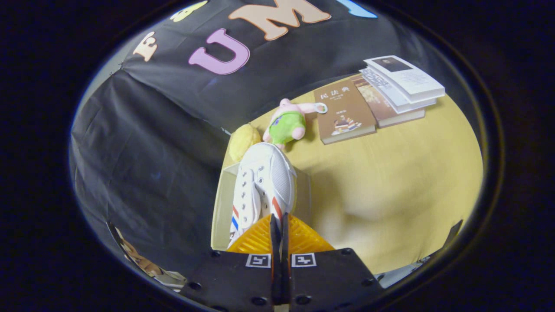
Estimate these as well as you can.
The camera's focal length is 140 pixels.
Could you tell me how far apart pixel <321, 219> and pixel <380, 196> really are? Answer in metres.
about 0.17 m
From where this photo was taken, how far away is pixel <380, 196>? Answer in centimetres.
about 26 cm
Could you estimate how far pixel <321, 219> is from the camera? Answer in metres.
about 0.33 m
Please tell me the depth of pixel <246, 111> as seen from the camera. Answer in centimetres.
about 83 cm
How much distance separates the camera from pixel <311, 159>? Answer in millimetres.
about 432 mm
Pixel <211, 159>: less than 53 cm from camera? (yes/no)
no
